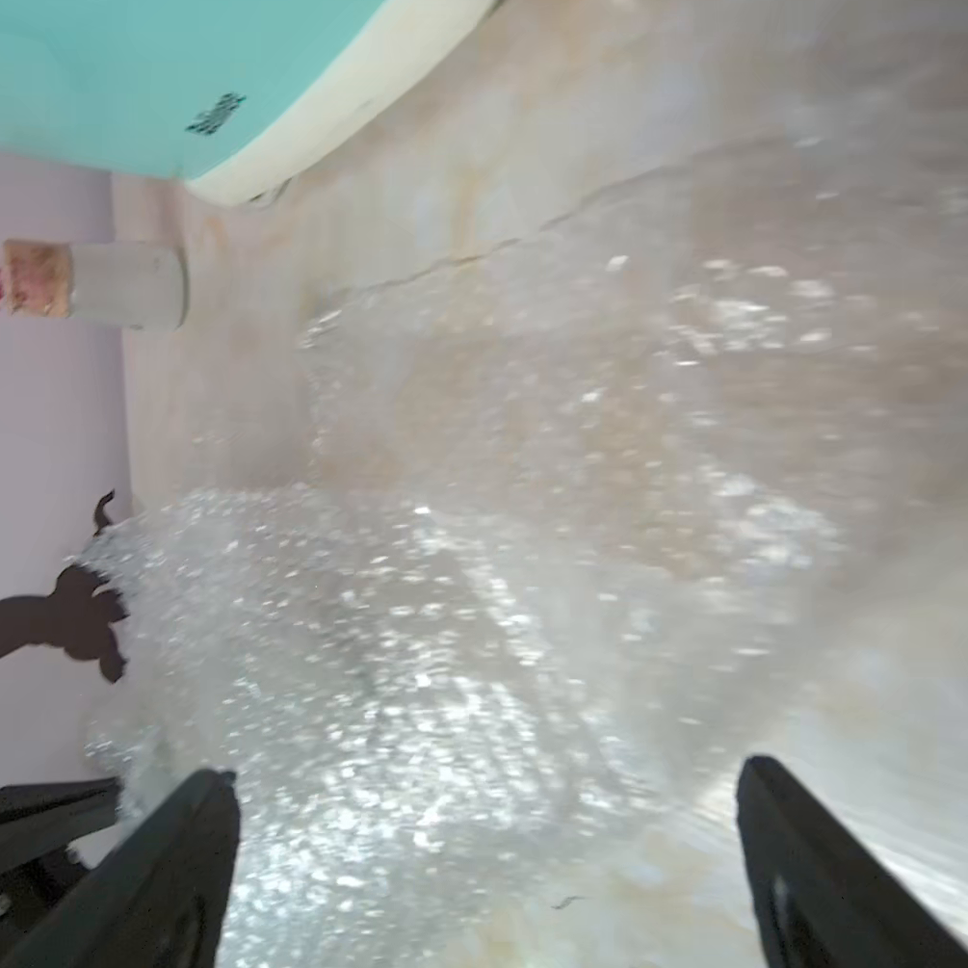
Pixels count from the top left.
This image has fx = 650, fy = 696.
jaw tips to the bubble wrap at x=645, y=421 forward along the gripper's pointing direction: 11 centimeters
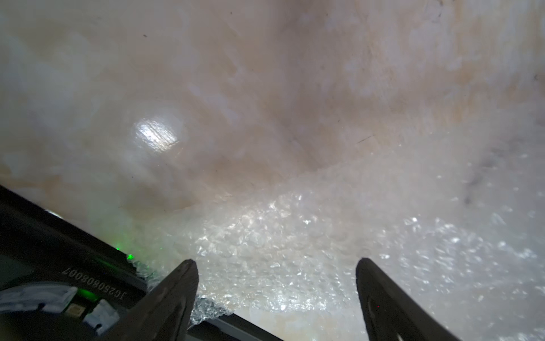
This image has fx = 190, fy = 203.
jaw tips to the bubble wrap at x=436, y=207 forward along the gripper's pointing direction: 6 centimeters
